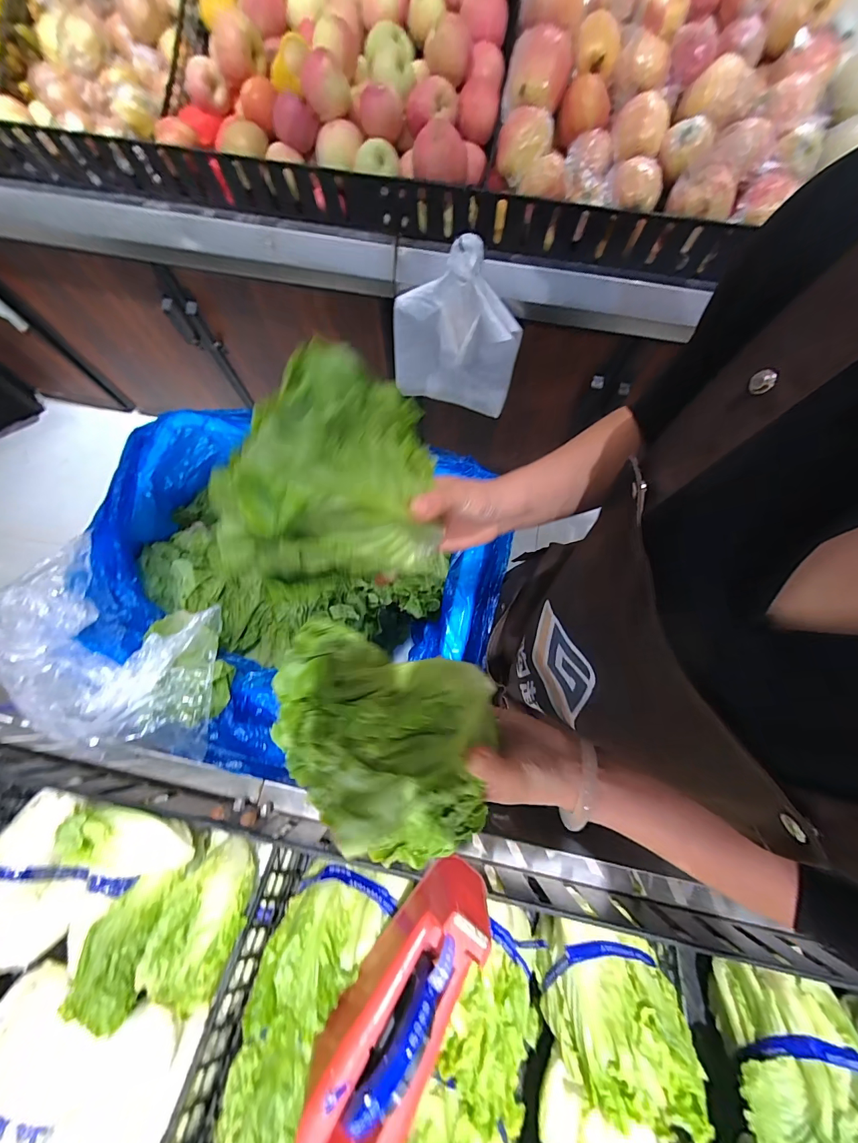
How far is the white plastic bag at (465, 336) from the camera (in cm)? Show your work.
Endpoints: (467, 233), (467, 409)
Actual size ≈ 41.9 cm
Apparent size = 409 − 233 = 176 px
Focal length ≈ 390 px
Distance from the camera = focal length × actual size / apparent size = 390 × 41.9 / 176 = 92.8 cm
